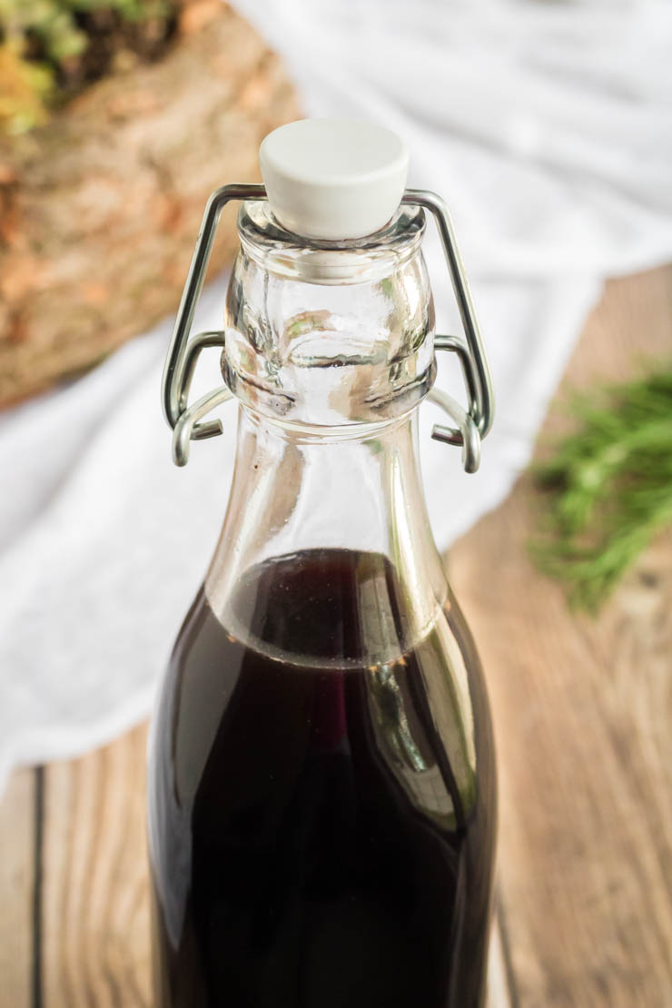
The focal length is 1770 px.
Not the pixel distance, the real one: how far is the metal wire bail closure at [194, 346] from the bottle neck at [329, 512] (mm)? Return JSON.
Answer: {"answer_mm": 35}
How far is the bottle lip from where the picture was taken (mm)? Return JSON.
Answer: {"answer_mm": 255}
Is the metal wire bail closure nearer to the camera than the white ceramic cap, or the other way round? Return JSON.
Answer: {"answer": "white ceramic cap"}
So how far is the white ceramic cap at [333, 176] from the bottle lip at [329, 251] (mm)? Return JSON.
Answer: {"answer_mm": 13}
Distance between the surface at [238, 360] and the surface at [456, 849] please
(Unit: mm) Return JSON.
Answer: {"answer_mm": 107}
